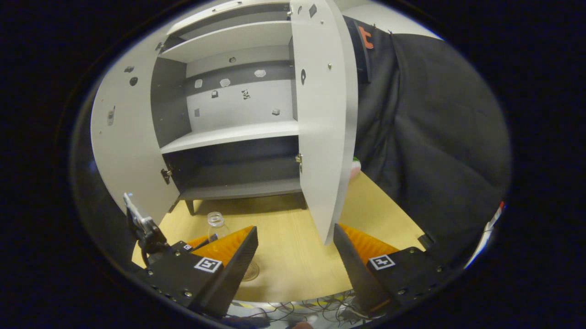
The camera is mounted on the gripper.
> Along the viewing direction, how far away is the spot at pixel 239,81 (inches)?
20.2 in.
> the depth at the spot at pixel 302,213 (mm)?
Depth: 521 mm.
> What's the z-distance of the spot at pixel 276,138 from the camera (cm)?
The camera is 68.9 cm from the spot at pixel 276,138.
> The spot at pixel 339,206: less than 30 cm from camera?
yes
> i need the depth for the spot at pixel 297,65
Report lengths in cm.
Estimated at 28.3 cm.
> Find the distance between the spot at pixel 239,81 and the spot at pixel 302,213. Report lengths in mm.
It's about 688 mm.
